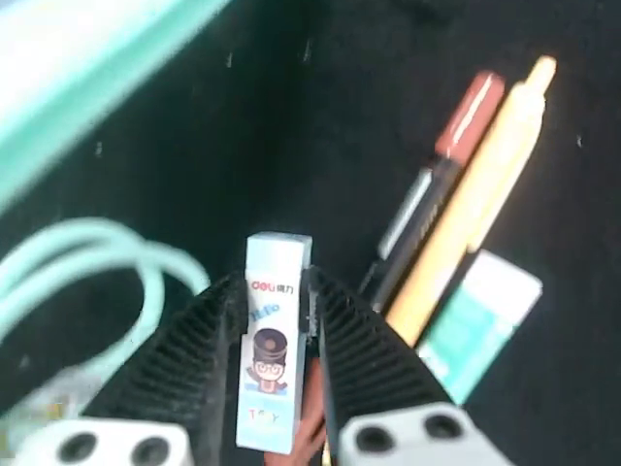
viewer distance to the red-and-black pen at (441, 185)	13.5 cm.
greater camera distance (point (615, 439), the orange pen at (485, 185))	Point (615, 439).
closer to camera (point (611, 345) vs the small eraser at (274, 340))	The small eraser at (274, 340).
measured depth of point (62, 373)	14.8 cm.
